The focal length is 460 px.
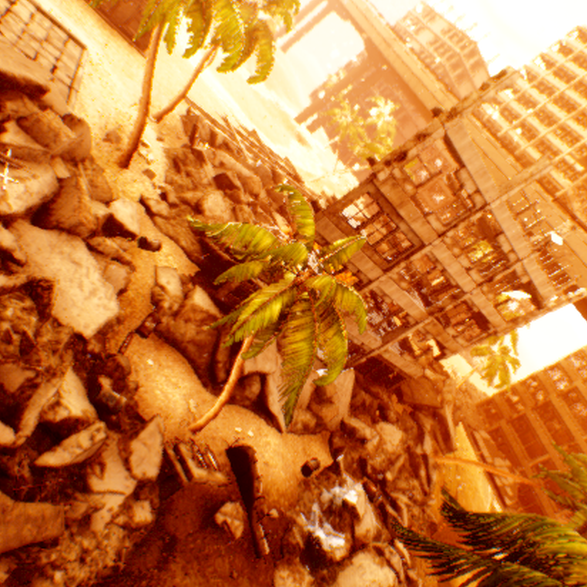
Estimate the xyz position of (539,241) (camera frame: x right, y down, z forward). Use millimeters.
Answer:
(12453, -2653, 21581)

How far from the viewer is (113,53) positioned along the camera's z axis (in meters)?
29.9

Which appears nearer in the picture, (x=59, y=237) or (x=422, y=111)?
(x=59, y=237)

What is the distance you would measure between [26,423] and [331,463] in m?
13.5

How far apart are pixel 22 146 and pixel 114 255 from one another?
4.56 meters

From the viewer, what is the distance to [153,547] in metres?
13.8

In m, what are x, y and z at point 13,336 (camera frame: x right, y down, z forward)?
(-6.73, 1.00, 12.10)

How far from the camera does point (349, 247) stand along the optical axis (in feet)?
46.8

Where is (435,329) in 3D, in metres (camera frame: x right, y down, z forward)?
(8.16, 2.00, 25.27)

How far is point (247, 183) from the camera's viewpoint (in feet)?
103

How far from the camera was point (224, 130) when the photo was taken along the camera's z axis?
3799cm

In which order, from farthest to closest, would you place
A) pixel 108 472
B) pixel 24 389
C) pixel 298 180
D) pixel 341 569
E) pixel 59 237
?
1. pixel 298 180
2. pixel 341 569
3. pixel 59 237
4. pixel 108 472
5. pixel 24 389

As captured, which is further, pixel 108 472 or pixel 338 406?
pixel 338 406

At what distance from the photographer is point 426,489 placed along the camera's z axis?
2555cm

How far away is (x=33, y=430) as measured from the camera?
11.2m

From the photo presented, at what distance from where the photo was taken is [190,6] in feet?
55.2

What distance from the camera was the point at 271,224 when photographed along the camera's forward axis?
30.8 m

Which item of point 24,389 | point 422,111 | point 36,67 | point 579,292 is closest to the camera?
point 24,389

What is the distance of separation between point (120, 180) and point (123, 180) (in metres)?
0.17

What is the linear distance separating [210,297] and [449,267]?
11.3 metres

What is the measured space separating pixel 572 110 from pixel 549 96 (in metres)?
6.29

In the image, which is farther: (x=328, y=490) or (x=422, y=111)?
(x=422, y=111)

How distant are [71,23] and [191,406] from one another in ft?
78.9
